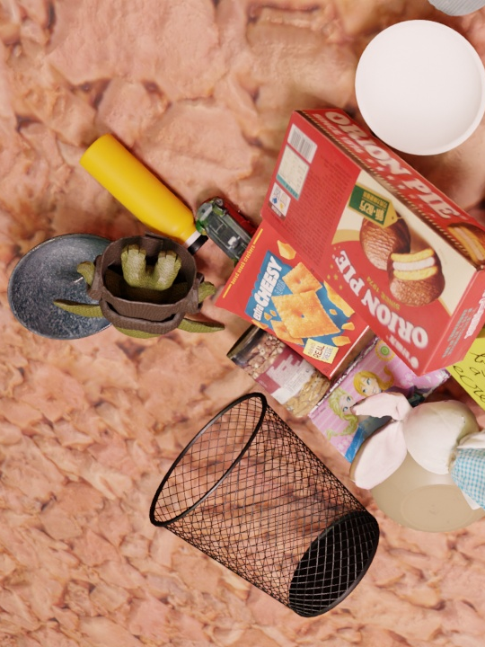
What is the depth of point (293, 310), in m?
0.807
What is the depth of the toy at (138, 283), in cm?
85.6
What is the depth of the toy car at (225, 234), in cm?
83.2
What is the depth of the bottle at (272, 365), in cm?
89.9
